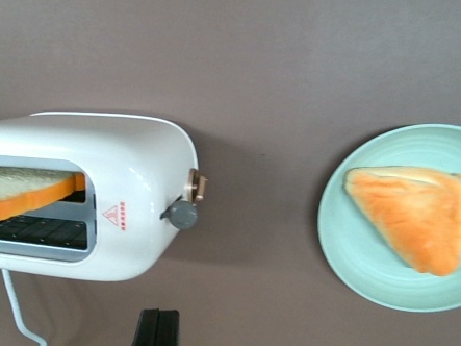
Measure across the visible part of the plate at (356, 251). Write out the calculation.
Physical size ≈ 19.7 cm
Edges: (417, 125), (417, 311)
Size in pixels = 311 - 125 = 186 px
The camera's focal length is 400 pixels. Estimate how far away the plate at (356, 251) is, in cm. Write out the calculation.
Depth = focal length · physical size / size in pixels = 400 · 19.7 / 186 = 42.4 cm
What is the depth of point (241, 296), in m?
0.485
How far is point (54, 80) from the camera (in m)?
0.474
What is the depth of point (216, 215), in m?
0.467
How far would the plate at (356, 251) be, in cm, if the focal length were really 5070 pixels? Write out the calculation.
Depth = focal length · physical size / size in pixels = 5070 · 19.7 / 186 = 537.0 cm
